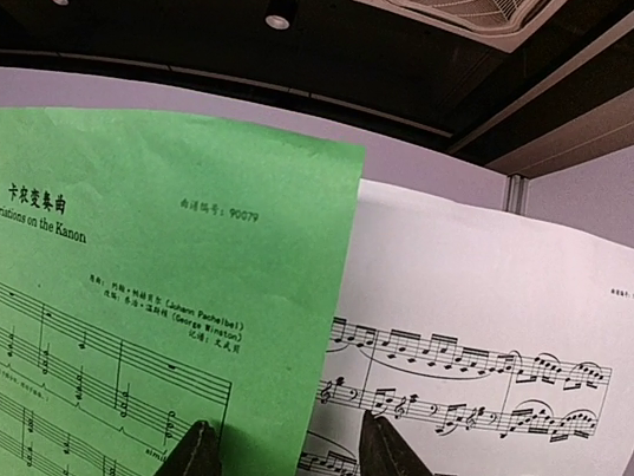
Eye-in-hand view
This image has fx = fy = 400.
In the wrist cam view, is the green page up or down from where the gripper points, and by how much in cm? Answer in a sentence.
In the wrist view, the vertical jog that puts the tool tip in line with the green page is 2.9 cm up.

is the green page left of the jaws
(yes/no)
yes

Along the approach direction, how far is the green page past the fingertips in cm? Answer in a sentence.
Along where the gripper points, the separation between its tips and the green page is 3.2 cm.

